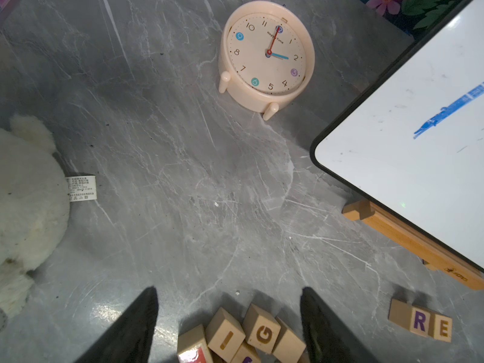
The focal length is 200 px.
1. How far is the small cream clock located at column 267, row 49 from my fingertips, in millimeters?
I estimate 270 millimeters.
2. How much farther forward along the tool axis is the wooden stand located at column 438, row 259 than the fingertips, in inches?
Around 4.7 inches forward.
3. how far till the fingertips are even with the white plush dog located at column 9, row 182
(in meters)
Around 0.066 meters to go.
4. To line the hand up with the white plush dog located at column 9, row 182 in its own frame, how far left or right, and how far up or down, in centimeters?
Move the gripper 15.8 centimeters left and 2.4 centimeters up.
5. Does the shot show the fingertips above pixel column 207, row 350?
Yes.
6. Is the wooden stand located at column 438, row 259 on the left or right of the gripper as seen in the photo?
Right.
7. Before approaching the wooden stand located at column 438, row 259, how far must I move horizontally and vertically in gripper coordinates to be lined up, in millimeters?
To line the gripper up with the wooden stand located at column 438, row 259 in its own frame, it should move 252 millimeters right and 101 millimeters down.
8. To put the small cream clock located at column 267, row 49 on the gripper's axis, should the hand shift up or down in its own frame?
Move up.
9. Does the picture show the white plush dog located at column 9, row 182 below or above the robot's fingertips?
The white plush dog located at column 9, row 182 appears above the robot's fingertips in the picture.
